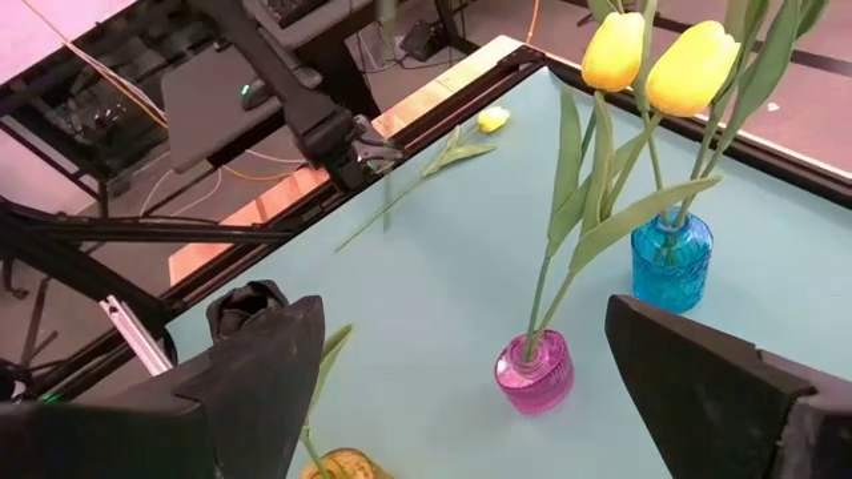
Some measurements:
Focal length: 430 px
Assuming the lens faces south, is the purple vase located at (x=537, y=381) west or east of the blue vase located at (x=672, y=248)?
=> East
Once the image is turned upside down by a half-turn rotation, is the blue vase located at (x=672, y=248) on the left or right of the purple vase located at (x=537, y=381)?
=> Left
